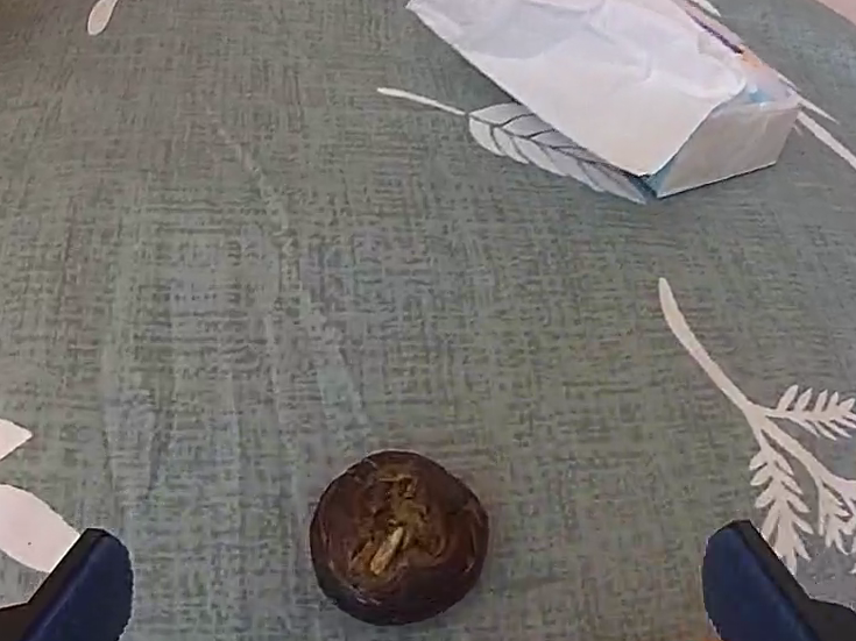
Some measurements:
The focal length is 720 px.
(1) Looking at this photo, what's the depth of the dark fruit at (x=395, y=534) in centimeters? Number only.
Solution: 14.9
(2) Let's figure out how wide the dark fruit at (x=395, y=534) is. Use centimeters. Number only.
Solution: 3.9
